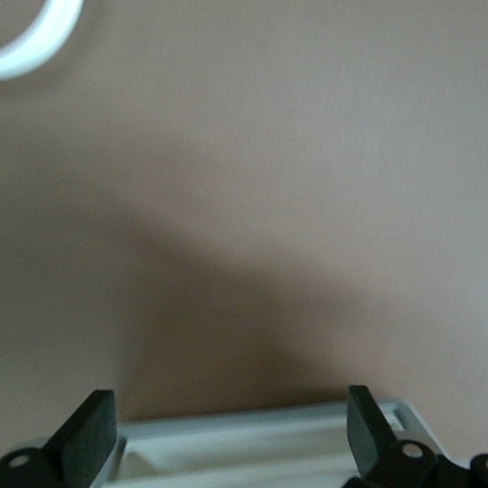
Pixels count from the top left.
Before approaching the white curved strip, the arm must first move 12 cm left and 19 cm up.
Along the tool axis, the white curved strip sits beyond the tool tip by 10 cm.
